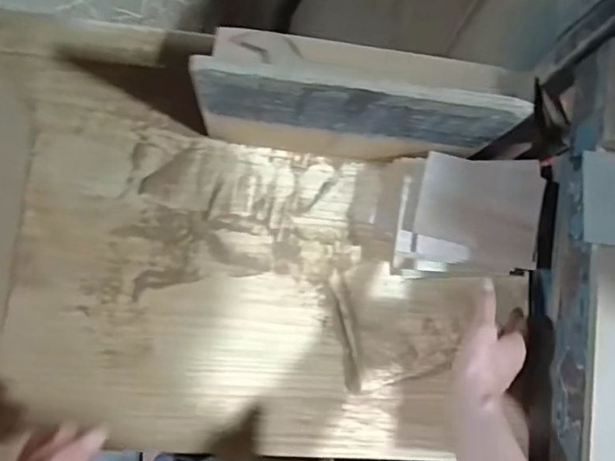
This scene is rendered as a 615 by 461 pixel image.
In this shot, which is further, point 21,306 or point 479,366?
point 21,306

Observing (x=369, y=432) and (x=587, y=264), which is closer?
(x=587, y=264)

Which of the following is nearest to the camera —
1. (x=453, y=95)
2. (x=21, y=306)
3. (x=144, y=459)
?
(x=453, y=95)

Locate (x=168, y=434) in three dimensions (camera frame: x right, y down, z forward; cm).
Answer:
(-17.5, 25.8, 66.3)

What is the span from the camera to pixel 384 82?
50.4 cm

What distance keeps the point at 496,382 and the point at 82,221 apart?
539mm

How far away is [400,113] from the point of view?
565 millimetres

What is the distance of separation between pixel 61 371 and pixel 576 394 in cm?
60.4

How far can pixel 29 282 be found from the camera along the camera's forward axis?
665mm

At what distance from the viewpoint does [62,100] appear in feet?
2.35

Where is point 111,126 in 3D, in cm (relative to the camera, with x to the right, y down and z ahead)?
(-27.1, -14.4, 72.3)

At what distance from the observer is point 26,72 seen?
0.70 meters

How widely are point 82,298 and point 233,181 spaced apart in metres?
0.25

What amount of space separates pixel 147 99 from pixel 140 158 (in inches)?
3.84

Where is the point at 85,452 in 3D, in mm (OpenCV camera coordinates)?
(-194, 194, 462)

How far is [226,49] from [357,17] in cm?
101.1

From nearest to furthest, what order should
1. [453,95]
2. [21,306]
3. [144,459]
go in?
[453,95], [21,306], [144,459]

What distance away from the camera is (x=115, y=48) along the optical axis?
73.1 cm

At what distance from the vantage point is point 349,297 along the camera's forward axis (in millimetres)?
722

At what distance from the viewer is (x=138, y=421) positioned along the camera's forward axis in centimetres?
66.7

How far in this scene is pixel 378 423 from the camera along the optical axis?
69.8 centimetres

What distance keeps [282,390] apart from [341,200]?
10.66 inches

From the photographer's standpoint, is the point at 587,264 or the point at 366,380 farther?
the point at 366,380
